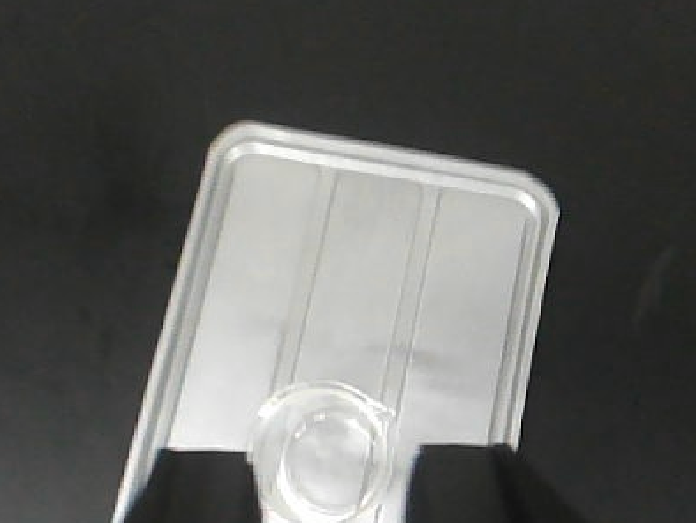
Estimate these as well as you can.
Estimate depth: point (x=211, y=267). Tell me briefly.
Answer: Along the camera's viewing axis, point (x=211, y=267) is 37.3 cm out.
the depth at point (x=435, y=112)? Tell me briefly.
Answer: Point (x=435, y=112) is at a depth of 39.1 cm.
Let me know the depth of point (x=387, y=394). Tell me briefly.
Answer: The depth of point (x=387, y=394) is 35.4 cm.
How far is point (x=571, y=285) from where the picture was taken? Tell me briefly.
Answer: Point (x=571, y=285) appears at a camera distance of 36.8 cm.
